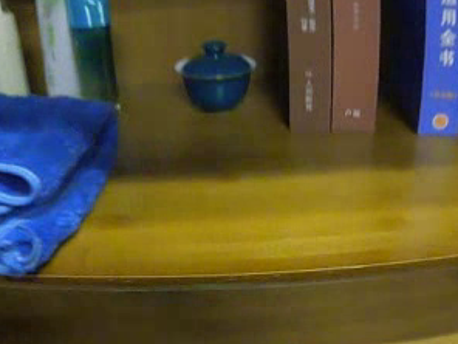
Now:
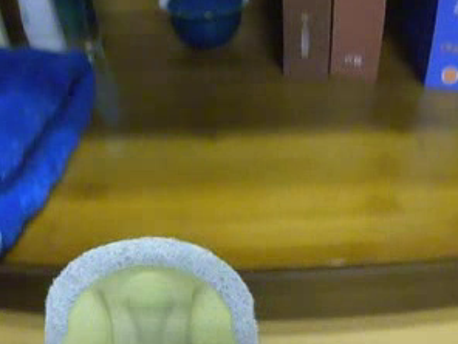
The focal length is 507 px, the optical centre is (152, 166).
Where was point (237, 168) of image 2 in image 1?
[255, 200]
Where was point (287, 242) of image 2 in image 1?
[307, 253]
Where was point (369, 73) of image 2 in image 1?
[367, 124]
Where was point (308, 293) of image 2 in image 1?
[327, 326]
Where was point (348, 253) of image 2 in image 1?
[365, 260]
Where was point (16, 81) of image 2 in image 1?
[51, 120]
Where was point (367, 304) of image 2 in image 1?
[381, 333]
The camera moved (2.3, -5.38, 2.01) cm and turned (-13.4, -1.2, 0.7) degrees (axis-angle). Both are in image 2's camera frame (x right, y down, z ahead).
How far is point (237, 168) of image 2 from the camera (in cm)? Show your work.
In image 1: (255, 200)
Lens distortion: too large to triangulate
Depth by eye ≈ 30.8 cm
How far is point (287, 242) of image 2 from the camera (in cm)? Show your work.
In image 1: (307, 253)
Lens distortion: too large to triangulate
Depth by eye ≈ 25.4 cm
